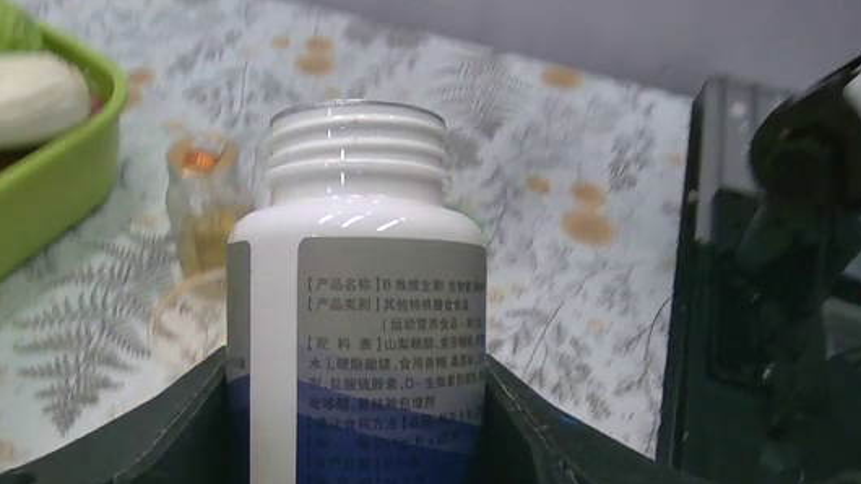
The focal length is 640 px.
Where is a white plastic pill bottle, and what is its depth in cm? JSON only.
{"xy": [356, 278], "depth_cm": 10.2}
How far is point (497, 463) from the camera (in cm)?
11.1
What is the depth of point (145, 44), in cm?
61.4
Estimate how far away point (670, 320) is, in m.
0.413
